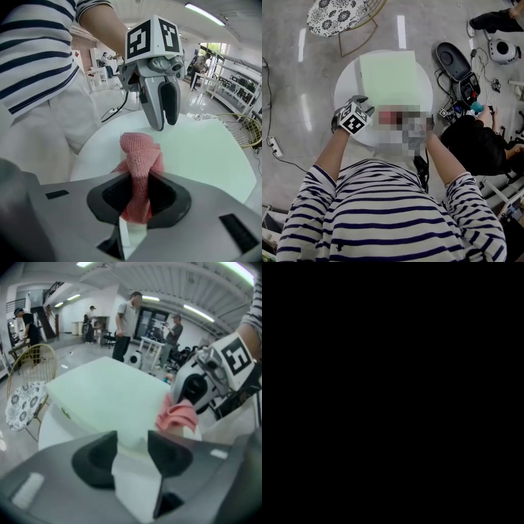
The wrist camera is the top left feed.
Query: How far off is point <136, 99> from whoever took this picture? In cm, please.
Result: 180.7 cm
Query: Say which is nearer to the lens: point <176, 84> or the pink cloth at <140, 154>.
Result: the pink cloth at <140, 154>
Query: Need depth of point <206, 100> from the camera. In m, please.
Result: 1.828 m
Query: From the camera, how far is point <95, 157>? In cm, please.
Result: 19.8 cm
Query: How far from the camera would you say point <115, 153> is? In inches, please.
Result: 7.9 in
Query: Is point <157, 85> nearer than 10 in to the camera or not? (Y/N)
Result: Y
